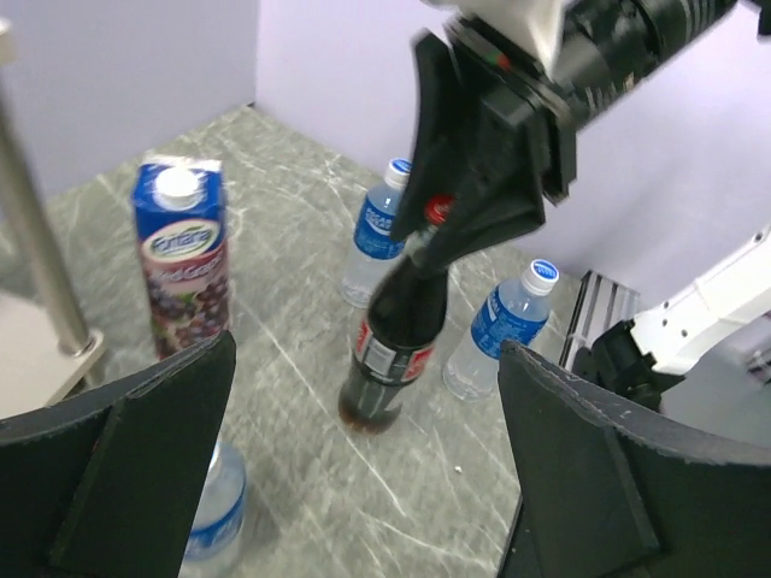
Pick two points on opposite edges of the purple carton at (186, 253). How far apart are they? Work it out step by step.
Physical size ≈ 7.0 cm
Endpoints: (140, 258), (225, 249)
Apparent size = √((225 - 140)² + (258 - 249)²) = 85 px
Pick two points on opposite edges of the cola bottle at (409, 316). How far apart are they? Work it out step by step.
Physical size ≈ 5.5 cm
Endpoints: (372, 299), (440, 330)
Apparent size = √((440 - 372)² + (330 - 299)²) = 75 px
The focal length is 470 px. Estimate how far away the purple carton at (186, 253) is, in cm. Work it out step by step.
Distance from the camera = focal length × physical size / apparent size = 470 × 7.0 / 85 = 38.7 cm
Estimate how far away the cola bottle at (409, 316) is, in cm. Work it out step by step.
Distance from the camera = focal length × physical size / apparent size = 470 × 5.5 / 75 = 34.5 cm
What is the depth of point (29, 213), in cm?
31.5
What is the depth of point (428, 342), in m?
0.35
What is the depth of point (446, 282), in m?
0.32
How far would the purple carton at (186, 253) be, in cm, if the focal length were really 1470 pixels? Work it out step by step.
Distance from the camera = focal length × physical size / apparent size = 1470 × 7.0 / 85 = 121.1 cm
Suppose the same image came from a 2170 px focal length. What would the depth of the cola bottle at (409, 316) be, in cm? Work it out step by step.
Distance from the camera = focal length × physical size / apparent size = 2170 × 5.5 / 75 = 159.1 cm
